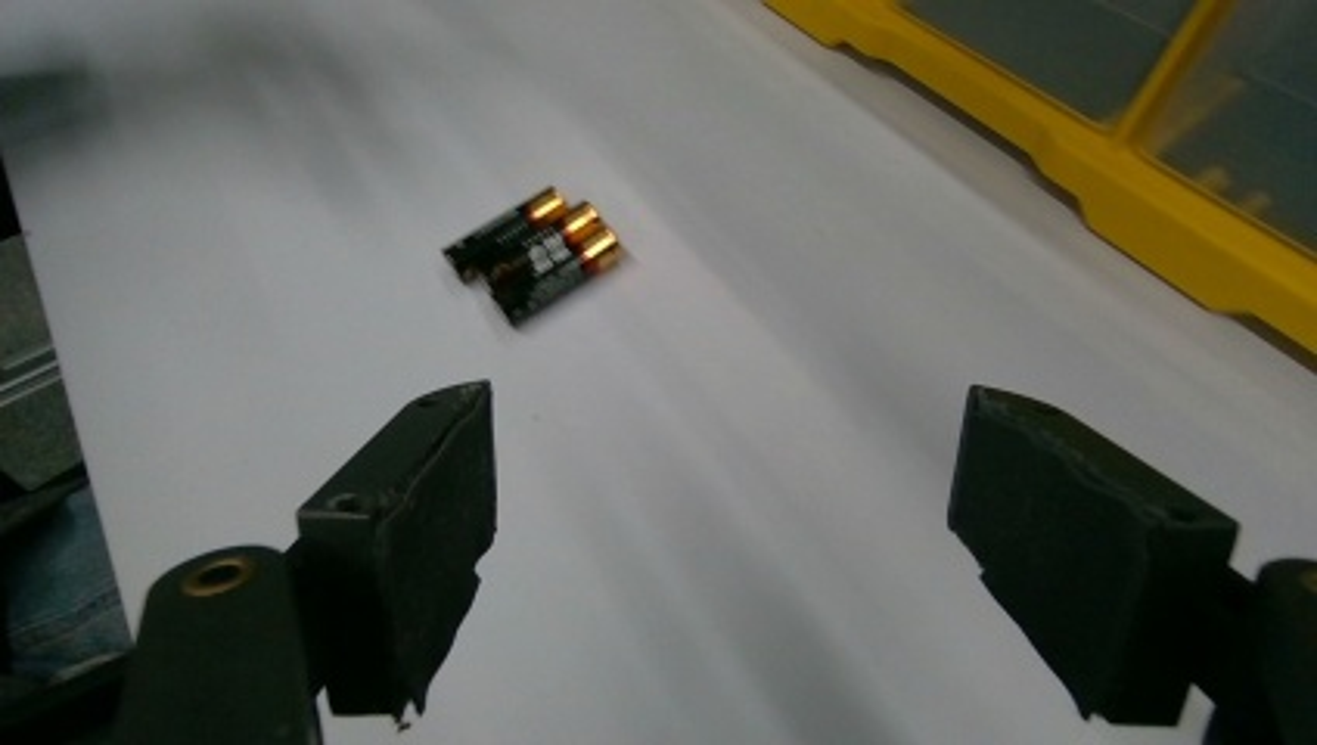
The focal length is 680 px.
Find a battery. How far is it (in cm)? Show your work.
Pixel: (473, 256)
Edges: (454, 268), (562, 196)
Span in pixels = sqrt((562 - 454)**2 + (268 - 196)**2) = 130 px
Actual span ~ 4.9 cm
Depth = focal length * actual span / span in pixels = 680 * 4.9 / 130 = 25.6 cm
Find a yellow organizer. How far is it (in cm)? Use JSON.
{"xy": [1150, 94], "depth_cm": 21.3}
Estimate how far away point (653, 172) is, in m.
0.281
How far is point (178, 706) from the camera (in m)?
0.047
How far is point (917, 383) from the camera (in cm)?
22.0
